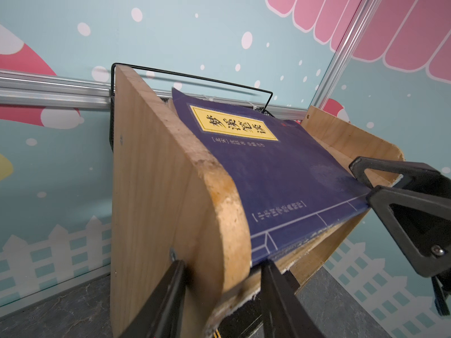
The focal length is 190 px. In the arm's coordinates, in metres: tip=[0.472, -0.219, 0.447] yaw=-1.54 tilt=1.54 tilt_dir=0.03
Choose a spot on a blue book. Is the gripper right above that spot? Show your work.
Blue book: at (300, 194)
Going straight down, the gripper lands at: (220, 272)
Gap right in the image ~ 0.059 m
Gap up in the image ~ 0.058 m
Image right, in the arm's axes = (cos(yaw), sin(yaw)) = (cos(-1.54), sin(-1.54)) = (0.031, -1.000)
Image up, in the arm's axes = (-sin(yaw), cos(yaw)) = (1.000, 0.031)
Move = gap right * image right + gap up * image up = 0.059 * (0.031, -1.000) + 0.058 * (1.000, 0.031) = (0.060, -0.057) m
Target = tip + move = (0.472, -0.219) + (0.060, -0.057) = (0.532, -0.276) m
Distance to move = sqrt(0.060**2 + (-0.057)**2) = 0.083 m
Lined up (within 0.02 m)? 0.083 >= 0.02, so no
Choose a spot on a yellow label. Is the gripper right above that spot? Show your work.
Yellow label: at (217, 122)
Going straight down, the gripper lands at: (220, 272)
Gap right in the image ~ -0.012 m
Gap up in the image ~ 0.116 m
Image right, in the arm's axes = (cos(yaw), sin(yaw)) = (cos(-1.54), sin(-1.54)) = (0.031, -1.000)
Image up, in the arm's axes = (-sin(yaw), cos(yaw)) = (1.000, 0.031)
Move = gap right * image right + gap up * image up = -0.012 * (0.031, -1.000) + 0.116 * (1.000, 0.031) = (0.116, 0.016) m
Target = tip + move = (0.472, -0.219) + (0.116, 0.016) = (0.588, -0.203) m
Distance to move = sqrt(0.116**2 + 0.016**2) = 0.117 m
Lined up (within 0.02 m)? 0.117 >= 0.02, so no
